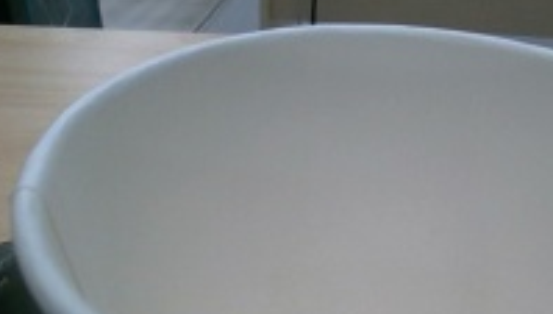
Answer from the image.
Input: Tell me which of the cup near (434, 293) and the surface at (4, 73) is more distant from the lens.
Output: the surface at (4, 73)
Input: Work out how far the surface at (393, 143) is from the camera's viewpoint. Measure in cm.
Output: 10.2 centimetres
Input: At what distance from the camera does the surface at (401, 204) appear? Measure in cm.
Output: 10.4 centimetres
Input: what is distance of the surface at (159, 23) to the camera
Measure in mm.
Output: 2707 millimetres
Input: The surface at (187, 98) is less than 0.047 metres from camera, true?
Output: no
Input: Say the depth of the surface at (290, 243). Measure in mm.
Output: 106 millimetres
